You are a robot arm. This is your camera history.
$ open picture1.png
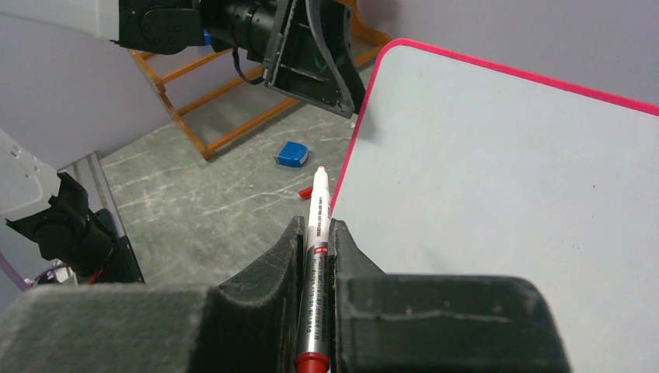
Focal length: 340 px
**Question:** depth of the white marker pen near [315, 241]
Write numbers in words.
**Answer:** Fourteen centimetres.

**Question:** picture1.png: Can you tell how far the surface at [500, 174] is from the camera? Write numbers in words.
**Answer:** Twenty-six centimetres.

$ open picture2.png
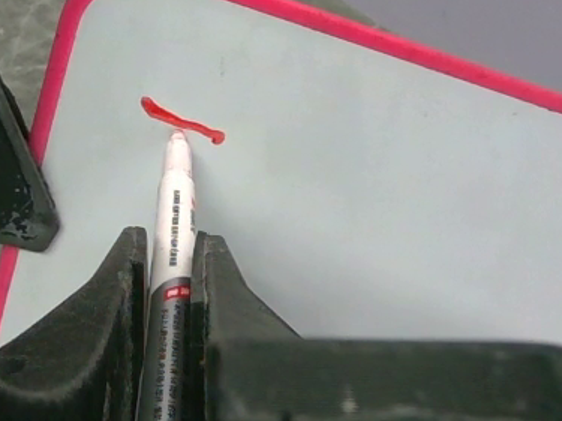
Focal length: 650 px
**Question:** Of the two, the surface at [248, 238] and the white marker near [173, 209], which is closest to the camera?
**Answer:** The white marker near [173, 209].

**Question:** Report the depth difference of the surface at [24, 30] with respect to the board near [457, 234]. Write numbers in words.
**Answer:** Twenty-one centimetres.

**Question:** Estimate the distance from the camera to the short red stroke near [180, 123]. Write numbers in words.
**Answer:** Twenty centimetres.

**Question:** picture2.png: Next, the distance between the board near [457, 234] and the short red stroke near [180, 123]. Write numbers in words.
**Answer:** Eleven centimetres.

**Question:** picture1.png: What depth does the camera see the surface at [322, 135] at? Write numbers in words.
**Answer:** Sixty-four centimetres.

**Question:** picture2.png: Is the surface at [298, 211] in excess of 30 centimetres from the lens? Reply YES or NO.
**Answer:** NO.

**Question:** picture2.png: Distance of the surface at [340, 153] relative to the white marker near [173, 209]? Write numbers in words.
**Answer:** Eight centimetres.

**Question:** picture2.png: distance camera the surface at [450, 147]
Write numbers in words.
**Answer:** Twenty-three centimetres.

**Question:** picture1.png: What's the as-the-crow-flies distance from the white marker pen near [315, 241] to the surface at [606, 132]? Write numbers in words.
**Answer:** Twenty-one centimetres.

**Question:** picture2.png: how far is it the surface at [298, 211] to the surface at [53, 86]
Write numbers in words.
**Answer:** Nine centimetres.

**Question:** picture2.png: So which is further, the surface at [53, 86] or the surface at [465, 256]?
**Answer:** The surface at [465, 256].

